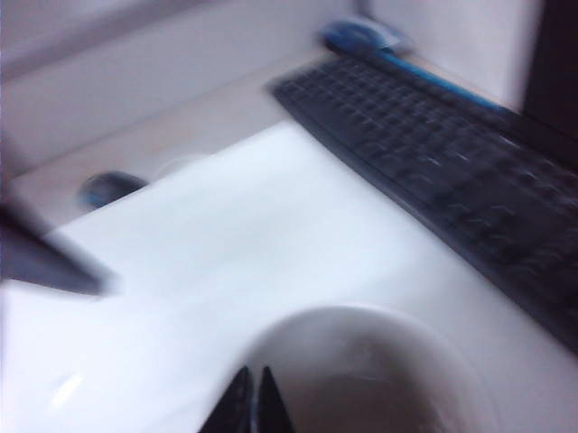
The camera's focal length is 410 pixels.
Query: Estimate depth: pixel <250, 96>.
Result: Its depth is about 62.5 cm.
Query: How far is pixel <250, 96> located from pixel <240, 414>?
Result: Roughly 59.0 cm in a straight line.
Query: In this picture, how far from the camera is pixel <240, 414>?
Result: The depth is 8.1 cm.
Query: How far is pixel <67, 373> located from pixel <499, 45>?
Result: I get 52.5 cm.
